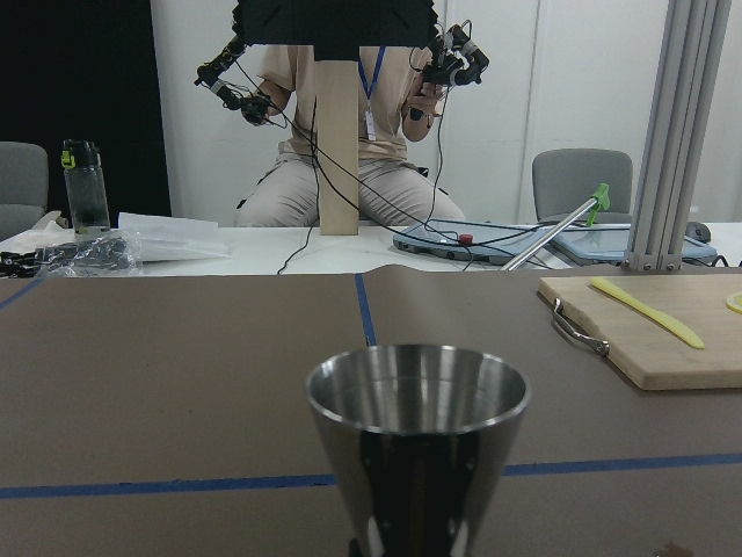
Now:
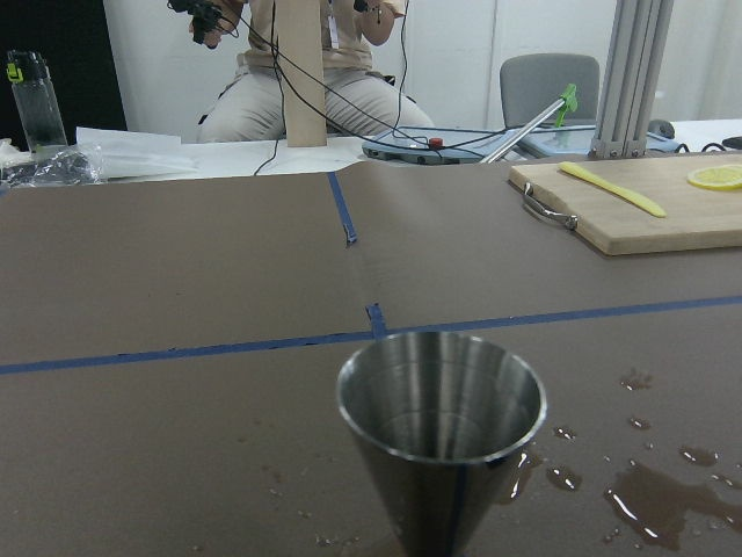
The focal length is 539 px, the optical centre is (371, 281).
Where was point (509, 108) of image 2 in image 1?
[541, 201]
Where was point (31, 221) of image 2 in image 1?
[60, 315]
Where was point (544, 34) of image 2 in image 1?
[577, 129]
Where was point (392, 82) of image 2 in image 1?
[425, 174]
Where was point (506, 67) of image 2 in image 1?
[538, 161]
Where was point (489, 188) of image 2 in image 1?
[517, 300]
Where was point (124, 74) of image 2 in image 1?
[173, 155]
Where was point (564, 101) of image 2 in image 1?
[596, 200]
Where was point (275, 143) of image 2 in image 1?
[308, 230]
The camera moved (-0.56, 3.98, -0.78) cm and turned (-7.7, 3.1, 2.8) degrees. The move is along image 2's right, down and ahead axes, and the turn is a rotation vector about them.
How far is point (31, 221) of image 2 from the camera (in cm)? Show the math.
Match in image 1: (60, 315)
Lens distortion: small
Corrected for the turn = (60, 315) rotated by (7.7, -3.1, -2.8) degrees = (21, 259)
Shift in y = 259 - 221 = 38 px
Pixels from centre = 259 - 281 = -22 px
Depth = (focal length * move down - pixels from centre * move ahead) / shift = (539 * 3.98 - (-22) * (-0.78)) / 38 = (2145.22 - 17.16) / 38 = 2128.06 / 38 = 56.0 cm
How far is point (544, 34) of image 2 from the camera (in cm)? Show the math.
Match in image 1: (577, 129)
Lens distortion: small
Corrected for the turn = (577, 129) rotated by (7.7, -3.1, -2.8) degrees = (544, 41)
Shift in y = 41 - 34 = 7 px, too small to triangulate
Estimated depth ~ 256.3 cm
